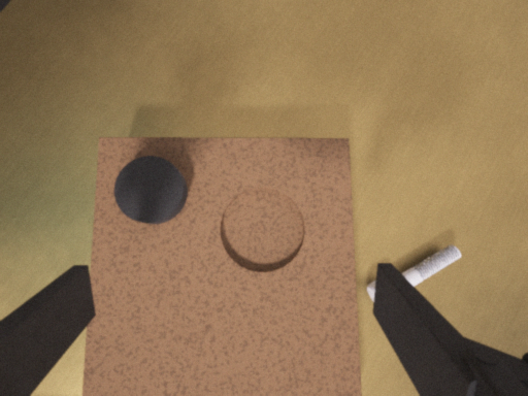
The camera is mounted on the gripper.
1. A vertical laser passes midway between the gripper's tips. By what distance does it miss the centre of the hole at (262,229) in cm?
2.9
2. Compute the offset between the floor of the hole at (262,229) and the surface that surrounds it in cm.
0.5
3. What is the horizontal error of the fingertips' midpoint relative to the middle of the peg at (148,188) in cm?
6.5
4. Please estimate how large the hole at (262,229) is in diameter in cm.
4.7
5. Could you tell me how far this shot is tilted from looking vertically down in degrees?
9
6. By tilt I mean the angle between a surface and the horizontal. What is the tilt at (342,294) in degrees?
0
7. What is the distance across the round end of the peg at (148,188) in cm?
3.5
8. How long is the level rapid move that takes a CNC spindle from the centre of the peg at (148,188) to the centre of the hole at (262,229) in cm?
6.2
